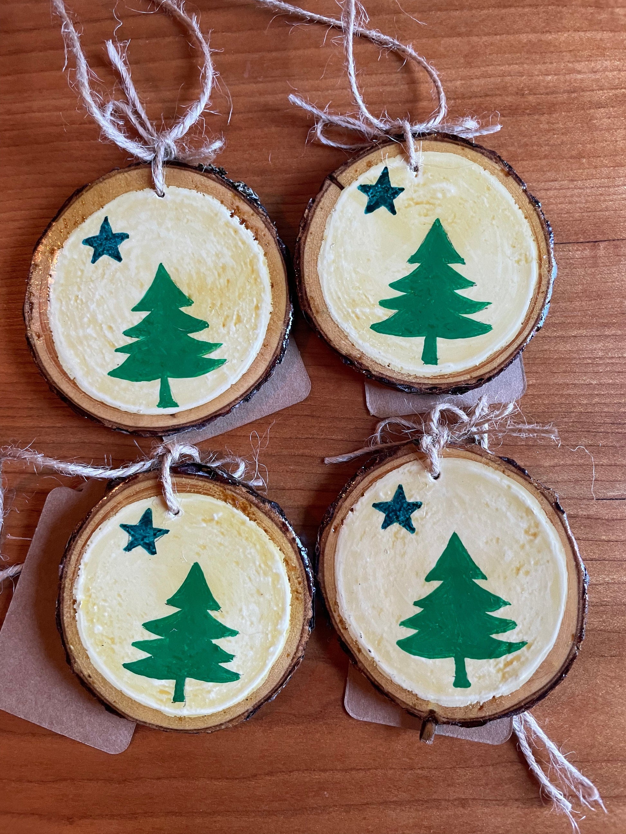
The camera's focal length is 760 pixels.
Input: How far off is the brown kraft paper tag at pixel (x=397, y=716) from whoever took this picture? I need it in mm.
Output: It's roughly 216 millimeters from the lens.
Input: Where along the depth axis is the wood slice ornament at pixel (x=453, y=584), counting from the camera? I need it in mm.
Output: Roughly 207 millimeters from the viewpoint.
Input: Estimate the real-world distance between the wood slice ornament at pixel (x=453, y=584) and the brown kraft paper tag at pixel (x=397, y=716). I need it in mm.
Output: It comes to 43 millimeters.
Input: What's the camera's distance to the spot at pixel (x=20, y=429)? I need it in mm.
Output: 225 millimeters or so.
Input: distance camera the spot at pixel (x=430, y=309)
I need it in mm.
Output: It's about 208 millimeters away.
